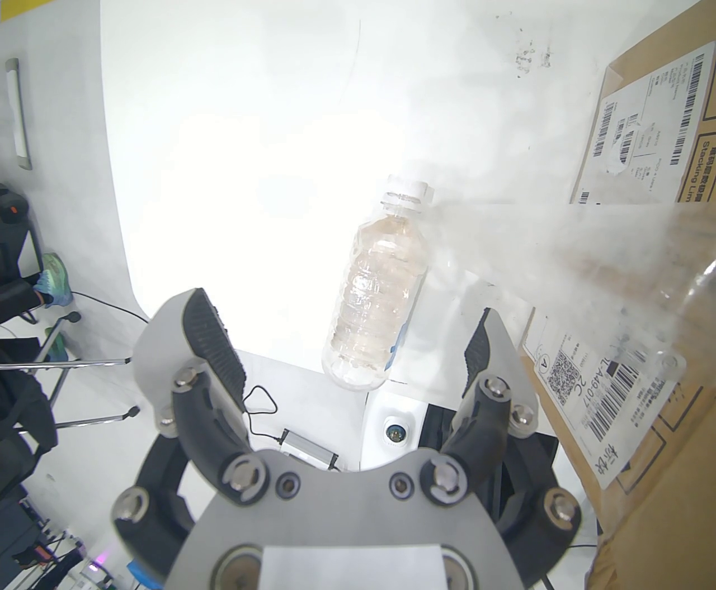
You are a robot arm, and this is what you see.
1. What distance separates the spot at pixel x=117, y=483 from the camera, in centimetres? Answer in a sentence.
Measured from the camera, the spot at pixel x=117, y=483 is 185.1 centimetres away.
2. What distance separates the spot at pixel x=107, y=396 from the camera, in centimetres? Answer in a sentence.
Measured from the camera, the spot at pixel x=107, y=396 is 155.4 centimetres away.
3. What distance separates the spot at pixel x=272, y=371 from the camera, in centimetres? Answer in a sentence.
Measured from the camera, the spot at pixel x=272, y=371 is 119.6 centimetres away.
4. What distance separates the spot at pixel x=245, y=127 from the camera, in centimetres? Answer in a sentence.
Measured from the camera, the spot at pixel x=245, y=127 is 24.0 centimetres away.
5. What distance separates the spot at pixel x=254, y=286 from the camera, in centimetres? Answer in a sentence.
Measured from the camera, the spot at pixel x=254, y=286 is 30.1 centimetres away.
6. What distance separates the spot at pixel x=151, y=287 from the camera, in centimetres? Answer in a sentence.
Measured from the camera, the spot at pixel x=151, y=287 is 34.5 centimetres away.
